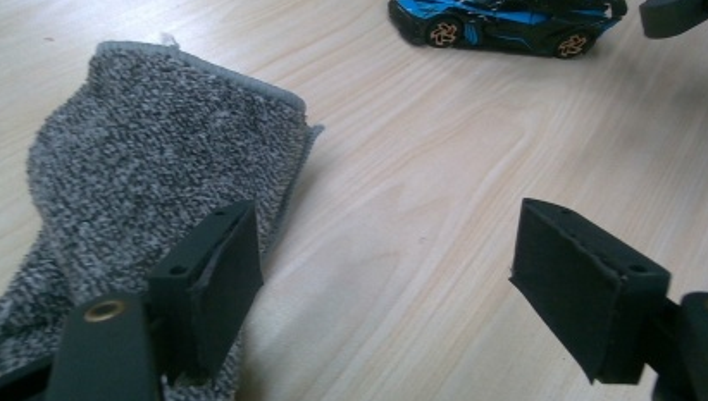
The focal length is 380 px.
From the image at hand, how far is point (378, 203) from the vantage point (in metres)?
0.184

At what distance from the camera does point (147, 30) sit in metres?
0.227

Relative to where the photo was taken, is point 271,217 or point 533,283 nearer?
point 533,283

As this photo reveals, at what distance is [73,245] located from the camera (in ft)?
0.364

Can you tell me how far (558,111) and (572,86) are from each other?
0.028 metres

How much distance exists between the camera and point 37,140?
0.130m

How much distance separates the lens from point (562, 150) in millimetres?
215

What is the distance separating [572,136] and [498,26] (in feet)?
0.277

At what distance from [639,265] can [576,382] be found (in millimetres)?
112

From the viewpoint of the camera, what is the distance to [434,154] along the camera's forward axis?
0.204 meters

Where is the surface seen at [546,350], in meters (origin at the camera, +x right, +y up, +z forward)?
(0.081, -0.063, 0.157)

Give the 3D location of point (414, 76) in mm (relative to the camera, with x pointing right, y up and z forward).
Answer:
(37, 77, 233)

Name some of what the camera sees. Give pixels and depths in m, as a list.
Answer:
- grey speckled cloth (133,174): 0.123 m

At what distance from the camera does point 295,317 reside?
153 millimetres

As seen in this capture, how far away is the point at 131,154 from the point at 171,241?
34mm

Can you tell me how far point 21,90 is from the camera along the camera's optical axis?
0.636 ft

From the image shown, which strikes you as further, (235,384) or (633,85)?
(633,85)

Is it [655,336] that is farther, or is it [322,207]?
[322,207]
